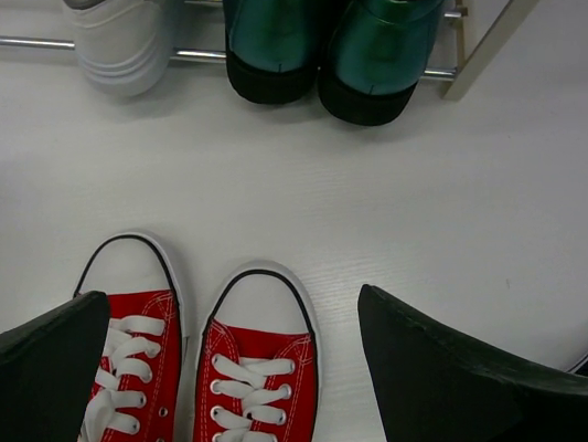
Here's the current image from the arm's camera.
For the fingers to line up with the white sneaker located at 124,16, the hand should shift 7.8 cm left.
Centering the tool tip on the red shoe located at 258,361 calls for a sideways translation of 1.3 cm right.
